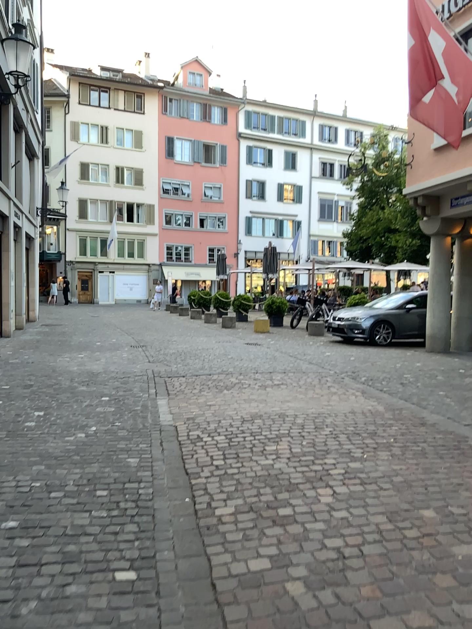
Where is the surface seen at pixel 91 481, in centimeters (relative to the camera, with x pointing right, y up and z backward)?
(-98, -119, -357)

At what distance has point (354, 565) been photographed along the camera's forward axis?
97.2 inches

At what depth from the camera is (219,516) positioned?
305 cm

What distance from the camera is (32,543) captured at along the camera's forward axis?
270 cm

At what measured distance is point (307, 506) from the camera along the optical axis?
3145 mm

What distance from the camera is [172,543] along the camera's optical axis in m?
2.74

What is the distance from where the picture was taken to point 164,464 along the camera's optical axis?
395 cm

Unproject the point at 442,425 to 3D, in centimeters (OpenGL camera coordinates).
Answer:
(196, -111, -494)

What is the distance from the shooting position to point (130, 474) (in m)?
3.73

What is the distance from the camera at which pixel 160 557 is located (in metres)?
2.59

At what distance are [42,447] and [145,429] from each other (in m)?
0.94

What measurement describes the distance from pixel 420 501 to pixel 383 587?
1.04 meters

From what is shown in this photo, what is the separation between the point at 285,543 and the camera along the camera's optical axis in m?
2.70

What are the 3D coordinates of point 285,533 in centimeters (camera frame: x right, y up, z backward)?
(27, -121, -281)
